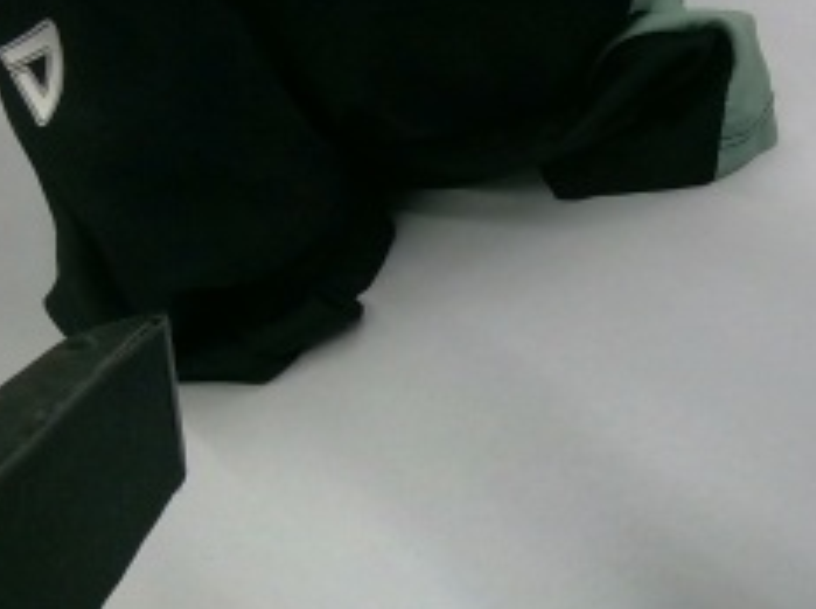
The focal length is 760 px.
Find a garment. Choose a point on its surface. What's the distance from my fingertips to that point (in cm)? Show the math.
Where the fingertips would meet: at (524, 330), depth ≈ 11.2 cm
Garment: at (250, 92), depth ≈ 16.6 cm
Ahead = object depth - fingertip depth = 16.6 - 11.2 = 5.4 cm
Right of the fingertips ≈ -5.6 cm
Down from the fingertips ≈ -4.9 cm
Total distance = sqrt(ahead^2 + right^2 + down^2) = sqrt(5.4^2 + (-5.6)^2 + (-4.9)^2) = 9.2 cm
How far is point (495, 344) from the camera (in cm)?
19.2
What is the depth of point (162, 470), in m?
0.088
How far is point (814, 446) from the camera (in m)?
0.158
